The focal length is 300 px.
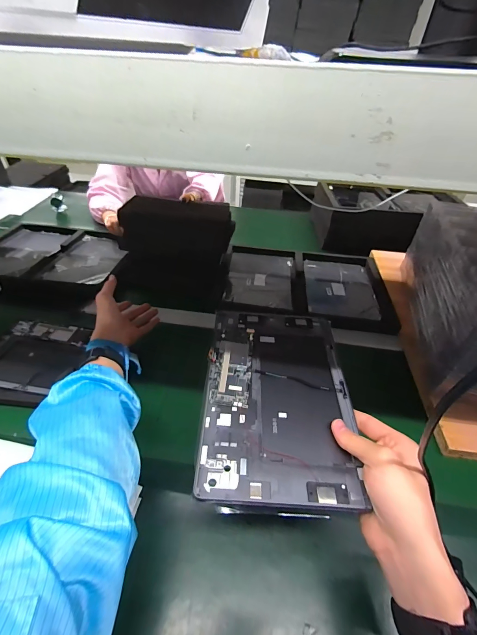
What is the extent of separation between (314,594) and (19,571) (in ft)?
1.037

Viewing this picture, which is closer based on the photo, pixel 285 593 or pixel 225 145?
pixel 225 145

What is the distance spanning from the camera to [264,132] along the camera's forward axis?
6.09 inches

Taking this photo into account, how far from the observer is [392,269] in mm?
785

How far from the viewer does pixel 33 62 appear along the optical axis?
15.1 centimetres

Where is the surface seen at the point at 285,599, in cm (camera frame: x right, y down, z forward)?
(5.4, 31.9, 33.9)

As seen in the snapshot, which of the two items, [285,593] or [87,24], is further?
[285,593]

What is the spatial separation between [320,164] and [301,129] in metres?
0.021

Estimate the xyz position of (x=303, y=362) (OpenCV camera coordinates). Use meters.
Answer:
(0.086, 0.059, 0.393)

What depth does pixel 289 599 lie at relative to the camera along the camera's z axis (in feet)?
1.111

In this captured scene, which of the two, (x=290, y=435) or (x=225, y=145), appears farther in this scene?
(x=290, y=435)

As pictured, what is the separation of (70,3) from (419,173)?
289 millimetres

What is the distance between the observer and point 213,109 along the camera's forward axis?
152mm

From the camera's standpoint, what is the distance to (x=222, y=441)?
30.7cm

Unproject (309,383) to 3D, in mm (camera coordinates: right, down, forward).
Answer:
(88, 81, 367)

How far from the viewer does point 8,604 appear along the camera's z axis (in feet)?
0.603

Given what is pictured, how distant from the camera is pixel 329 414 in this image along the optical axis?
0.340 meters

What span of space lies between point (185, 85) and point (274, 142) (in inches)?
2.01

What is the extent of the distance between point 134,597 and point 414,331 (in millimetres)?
626

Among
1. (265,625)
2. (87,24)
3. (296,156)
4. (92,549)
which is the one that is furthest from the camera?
(265,625)

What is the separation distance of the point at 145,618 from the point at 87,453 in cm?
20.8

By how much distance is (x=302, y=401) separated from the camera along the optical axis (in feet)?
1.155

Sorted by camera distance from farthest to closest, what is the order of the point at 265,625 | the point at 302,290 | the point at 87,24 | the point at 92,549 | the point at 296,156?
the point at 302,290 > the point at 265,625 > the point at 87,24 > the point at 92,549 > the point at 296,156
